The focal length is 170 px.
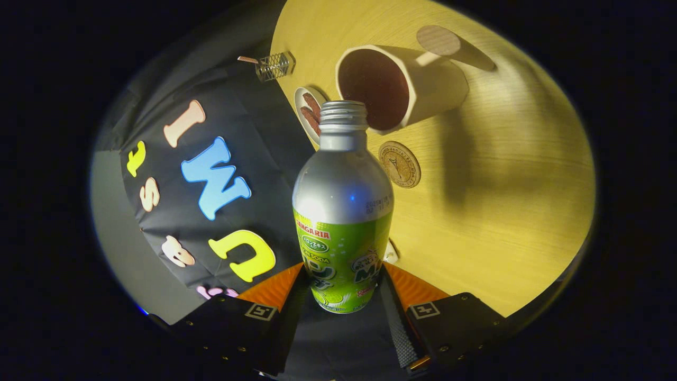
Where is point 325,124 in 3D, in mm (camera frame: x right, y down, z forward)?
(-10, -46, 87)

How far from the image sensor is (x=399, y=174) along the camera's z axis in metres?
0.310

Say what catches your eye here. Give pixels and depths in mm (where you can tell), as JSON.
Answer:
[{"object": "round disc", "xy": [438, 40]}, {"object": "round tan coaster", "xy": [400, 164], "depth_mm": 290}, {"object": "white cup", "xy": [418, 87]}, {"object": "silver bottle", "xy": [342, 201], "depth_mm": 83}, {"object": "yellow wooden table", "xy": [502, 201]}, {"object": "small plate", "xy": [300, 101], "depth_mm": 427}]

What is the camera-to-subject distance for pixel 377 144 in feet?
1.029

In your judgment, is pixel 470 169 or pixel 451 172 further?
pixel 451 172

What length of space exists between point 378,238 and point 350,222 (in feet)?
0.090

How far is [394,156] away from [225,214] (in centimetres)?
75.9

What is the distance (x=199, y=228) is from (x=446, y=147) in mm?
994

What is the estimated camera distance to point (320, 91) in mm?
336

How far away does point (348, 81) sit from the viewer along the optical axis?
0.123 meters

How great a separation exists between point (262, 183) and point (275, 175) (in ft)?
0.223

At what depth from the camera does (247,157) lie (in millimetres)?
656

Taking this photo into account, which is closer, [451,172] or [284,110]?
[451,172]

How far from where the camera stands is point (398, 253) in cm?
55.6

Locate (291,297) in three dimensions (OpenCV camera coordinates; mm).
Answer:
(-34, 75, 92)

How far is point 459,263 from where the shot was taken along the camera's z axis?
29.5 cm

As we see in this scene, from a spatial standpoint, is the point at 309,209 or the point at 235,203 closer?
the point at 309,209

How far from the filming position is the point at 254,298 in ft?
0.261
